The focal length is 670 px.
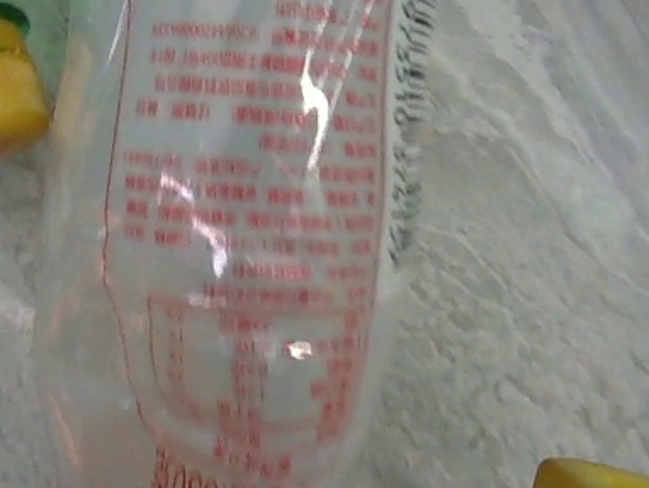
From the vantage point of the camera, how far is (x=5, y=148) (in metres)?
0.099

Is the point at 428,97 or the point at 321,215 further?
the point at 428,97

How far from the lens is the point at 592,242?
0.136 meters

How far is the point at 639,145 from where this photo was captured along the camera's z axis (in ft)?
0.441

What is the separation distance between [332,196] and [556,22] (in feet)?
0.256

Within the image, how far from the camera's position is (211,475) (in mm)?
84

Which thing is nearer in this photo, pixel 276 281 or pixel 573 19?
pixel 276 281

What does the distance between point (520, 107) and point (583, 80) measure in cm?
1.3

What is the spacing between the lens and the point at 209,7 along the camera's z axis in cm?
6.9

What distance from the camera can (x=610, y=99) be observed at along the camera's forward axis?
0.438 ft

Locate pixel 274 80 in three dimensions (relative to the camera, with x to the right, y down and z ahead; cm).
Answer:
(-0.6, -1.8, 7.3)

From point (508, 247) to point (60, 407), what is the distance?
0.295 ft

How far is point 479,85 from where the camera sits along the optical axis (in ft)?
0.432

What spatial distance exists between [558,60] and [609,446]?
0.078 meters

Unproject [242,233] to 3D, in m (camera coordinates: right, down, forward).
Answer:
(-0.009, -0.001, 0.075)

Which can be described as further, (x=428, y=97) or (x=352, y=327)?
(x=428, y=97)

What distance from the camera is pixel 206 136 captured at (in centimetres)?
7.2

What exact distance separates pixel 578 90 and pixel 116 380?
103 millimetres

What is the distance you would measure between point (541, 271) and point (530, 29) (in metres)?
0.047

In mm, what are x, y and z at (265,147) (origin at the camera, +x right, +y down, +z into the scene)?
(-7, -11, 74)

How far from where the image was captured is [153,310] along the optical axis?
7.5 cm
